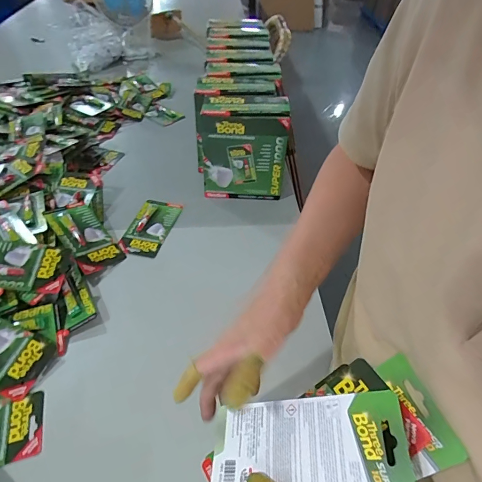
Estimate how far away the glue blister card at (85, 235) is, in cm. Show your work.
Endpoints: (62, 209), (106, 267)
Actual size ≈ 13.9 cm
Apparent size = √((106 − 62)² + (267 − 209)²) = 73 px
Focal length ≈ 370 px
Depth = focal length × actual size ÷ apparent size = 370 × 13.9 ÷ 73 = 70.5 cm
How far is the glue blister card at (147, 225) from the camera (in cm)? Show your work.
Endpoints: (164, 202), (134, 254)
Actual size ≈ 12.5 cm
Apparent size = √((164 − 134)² + (254 − 202)²) = 60 px
Depth = focal length × actual size ÷ apparent size = 370 × 12.5 ÷ 60 = 77.1 cm
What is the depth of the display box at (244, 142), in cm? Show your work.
Endpoints: (245, 96), (245, 198)
Actual size ≈ 21.8 cm
Apparent size = 198 − 96 = 102 px
Depth = focal length × actual size ÷ apparent size = 370 × 21.8 ÷ 102 = 79.1 cm
